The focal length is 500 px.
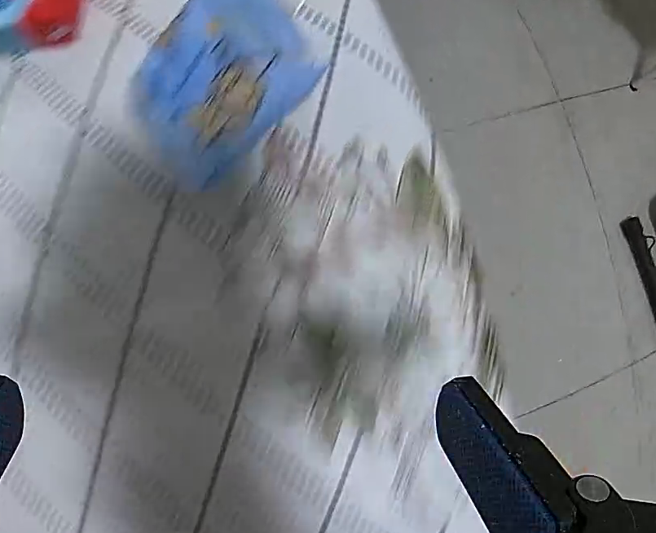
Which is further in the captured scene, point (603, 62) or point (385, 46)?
point (603, 62)

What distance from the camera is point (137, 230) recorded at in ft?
0.752

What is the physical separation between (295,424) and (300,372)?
2.4 cm

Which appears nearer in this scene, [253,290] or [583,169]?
[253,290]

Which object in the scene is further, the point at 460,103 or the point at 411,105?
the point at 460,103

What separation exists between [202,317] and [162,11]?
0.537 feet

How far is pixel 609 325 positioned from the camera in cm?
99.5

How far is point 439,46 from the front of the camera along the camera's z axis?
3.404 ft

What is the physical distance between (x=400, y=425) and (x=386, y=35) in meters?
0.192

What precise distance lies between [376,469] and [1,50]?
0.305 m

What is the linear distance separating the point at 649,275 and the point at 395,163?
1.033 metres

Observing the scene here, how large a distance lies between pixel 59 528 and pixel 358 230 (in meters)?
0.221

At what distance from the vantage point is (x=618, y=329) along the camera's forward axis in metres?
0.995

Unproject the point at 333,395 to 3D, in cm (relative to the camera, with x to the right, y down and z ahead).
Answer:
(0.4, 5.9, 22.7)

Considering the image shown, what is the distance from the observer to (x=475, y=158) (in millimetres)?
1021

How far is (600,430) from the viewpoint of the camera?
3.217ft

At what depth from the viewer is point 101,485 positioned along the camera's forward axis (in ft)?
0.725

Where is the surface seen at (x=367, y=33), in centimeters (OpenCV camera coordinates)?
(2.4, -11.7, 23.9)

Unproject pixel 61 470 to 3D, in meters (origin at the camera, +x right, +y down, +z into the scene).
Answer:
(-0.132, 0.109, 0.221)

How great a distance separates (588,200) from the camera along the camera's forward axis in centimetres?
101.7

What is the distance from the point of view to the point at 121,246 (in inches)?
8.99
